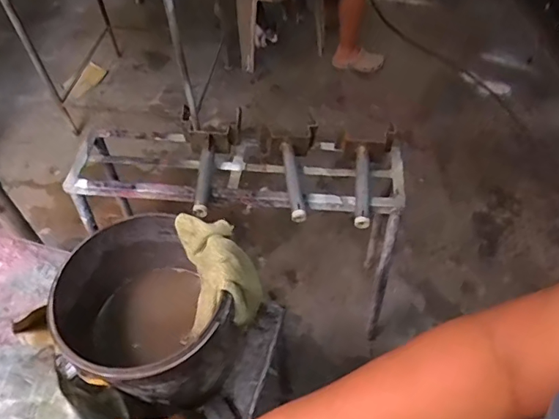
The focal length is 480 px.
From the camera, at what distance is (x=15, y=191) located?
6.263 feet

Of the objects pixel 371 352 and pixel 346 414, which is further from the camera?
pixel 371 352

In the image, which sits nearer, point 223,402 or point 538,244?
point 223,402

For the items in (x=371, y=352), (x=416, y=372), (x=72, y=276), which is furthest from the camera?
(x=371, y=352)

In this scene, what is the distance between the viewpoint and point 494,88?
2157mm

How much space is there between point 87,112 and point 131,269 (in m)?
1.535

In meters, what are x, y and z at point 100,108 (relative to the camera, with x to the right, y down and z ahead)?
(-0.802, -0.455, 2.170)

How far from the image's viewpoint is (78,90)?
7.650 ft

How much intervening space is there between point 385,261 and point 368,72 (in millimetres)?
1397

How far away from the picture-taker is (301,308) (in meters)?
1.592

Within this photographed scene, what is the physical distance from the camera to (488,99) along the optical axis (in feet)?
7.022

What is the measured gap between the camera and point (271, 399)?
3.831ft

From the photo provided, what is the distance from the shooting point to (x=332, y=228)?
1810 millimetres

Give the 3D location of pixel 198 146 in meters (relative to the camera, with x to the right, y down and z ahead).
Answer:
(-0.204, -0.157, 1.214)

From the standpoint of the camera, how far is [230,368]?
31.21 inches

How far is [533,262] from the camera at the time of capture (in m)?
1.679

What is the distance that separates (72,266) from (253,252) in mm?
1153

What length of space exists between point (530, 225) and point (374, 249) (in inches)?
24.00

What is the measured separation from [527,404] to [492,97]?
204.3 centimetres

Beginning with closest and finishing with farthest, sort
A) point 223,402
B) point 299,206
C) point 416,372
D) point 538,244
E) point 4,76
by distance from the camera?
point 416,372
point 223,402
point 299,206
point 538,244
point 4,76

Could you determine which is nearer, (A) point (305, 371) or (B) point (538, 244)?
(A) point (305, 371)

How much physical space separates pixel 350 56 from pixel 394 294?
130.4 centimetres

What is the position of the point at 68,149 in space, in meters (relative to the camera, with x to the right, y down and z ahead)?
(-0.909, -0.260, 2.083)
